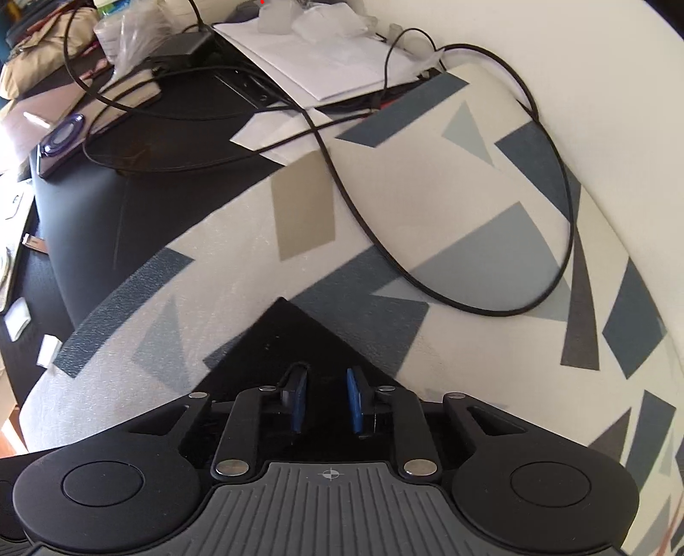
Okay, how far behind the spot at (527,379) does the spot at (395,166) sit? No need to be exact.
38 millimeters.
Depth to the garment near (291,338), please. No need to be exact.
195 millimeters.
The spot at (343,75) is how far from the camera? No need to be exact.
260 millimeters.
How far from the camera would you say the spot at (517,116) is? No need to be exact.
242 millimeters.
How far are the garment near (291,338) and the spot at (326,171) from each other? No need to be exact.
127 millimeters.
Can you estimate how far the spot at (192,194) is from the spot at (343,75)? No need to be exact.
187 millimeters.
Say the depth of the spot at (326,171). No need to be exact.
229 millimeters.
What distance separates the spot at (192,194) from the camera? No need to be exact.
221 millimeters.
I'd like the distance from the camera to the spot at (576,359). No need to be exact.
198 millimeters.
